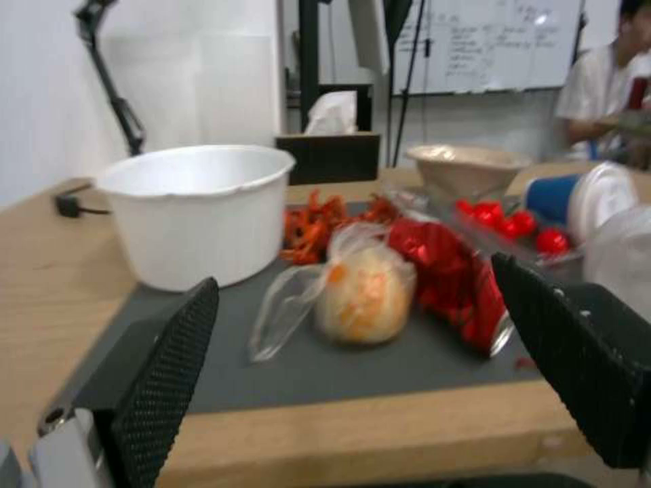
Which has the larger distance to the camera, the point at [523, 41] or the tabletop at [41, 270]?
1: the point at [523, 41]
2: the tabletop at [41, 270]
=> 1
What's the depth of the point at [366, 32] in this frame?
1: 3.744 m
2: 2.178 m
3: 6.435 m
4: 1.267 m
=> 4
How far is the point at [409, 421] from where the picture was taken?
1: 0.065 m
2: 0.119 m
3: 0.219 m
4: 0.035 m
=> 3
Could you work out the distance between the tabletop at [41, 270] and the point at [523, 41]?
1: 1.190 m
2: 2.995 m
3: 1.888 m
=> 2
Find the depth of the point at [454, 314].
1: 0.282 m
2: 0.547 m
=> 1
Is the distance from the camera to the point at [132, 146] greater than the distance to the point at [154, 229]?
1: No
2: Yes
=> 2
Camera distance of the point at [375, 48]?
1: 1.232 m
2: 2.265 m
=> 1
